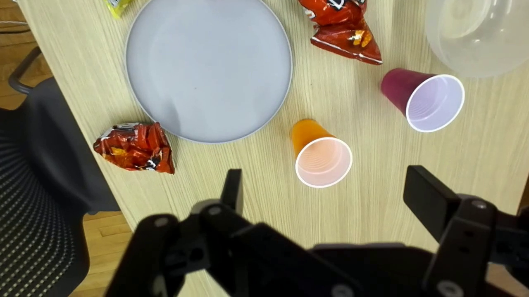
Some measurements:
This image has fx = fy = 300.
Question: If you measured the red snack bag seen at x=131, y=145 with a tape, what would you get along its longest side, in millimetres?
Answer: 118 mm, roughly.

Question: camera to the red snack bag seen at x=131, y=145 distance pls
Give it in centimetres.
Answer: I'd estimate 48.8 cm.

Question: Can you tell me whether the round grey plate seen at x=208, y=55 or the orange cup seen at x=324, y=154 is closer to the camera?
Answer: The closer one is the round grey plate.

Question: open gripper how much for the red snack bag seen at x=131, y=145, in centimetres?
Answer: I'd put it at 7.9 cm.

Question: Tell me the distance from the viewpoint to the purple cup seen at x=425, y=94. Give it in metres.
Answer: Looks like 0.509 m.

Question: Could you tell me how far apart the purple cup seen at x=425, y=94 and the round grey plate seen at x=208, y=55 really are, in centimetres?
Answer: About 36.6 cm, straight-line.

